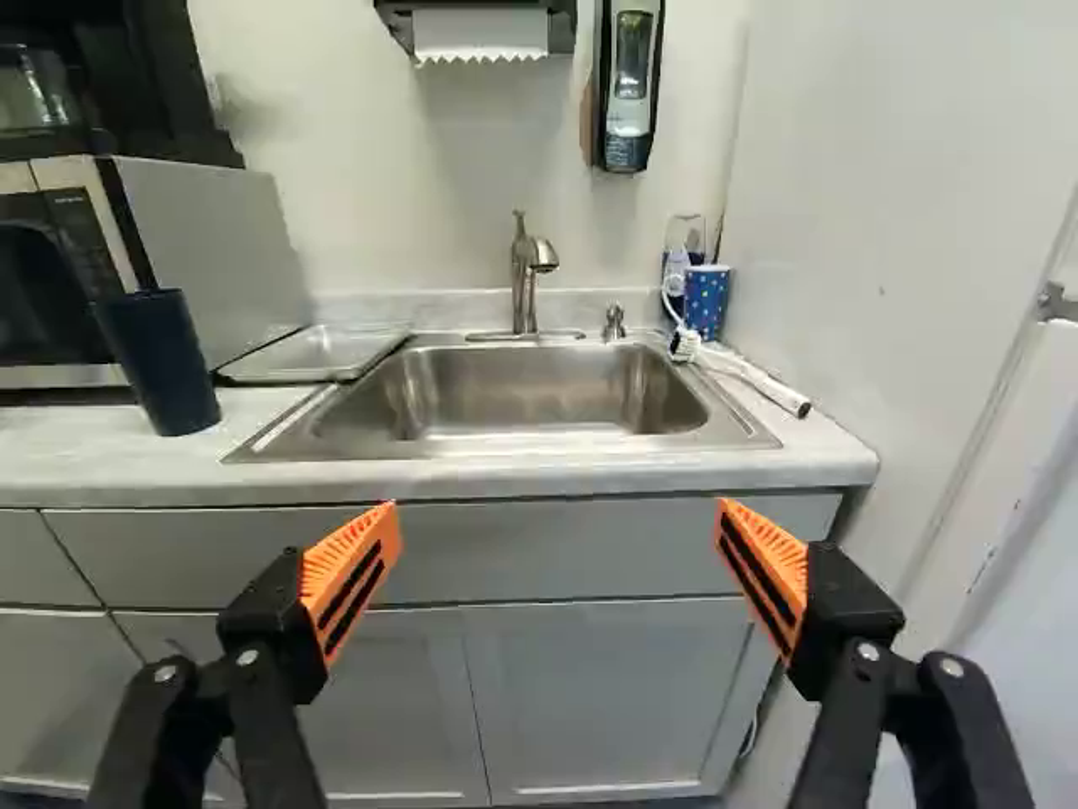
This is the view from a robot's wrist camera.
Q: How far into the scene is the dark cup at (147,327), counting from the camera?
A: Measured from the camera, the dark cup at (147,327) is 44.3cm away.
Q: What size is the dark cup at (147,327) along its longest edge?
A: The estimated length of the dark cup at (147,327) is 17.1cm.
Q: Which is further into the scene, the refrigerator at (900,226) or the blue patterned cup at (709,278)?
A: Out of the refrigerator at (900,226) and the blue patterned cup at (709,278), the one further from the camera is the blue patterned cup.
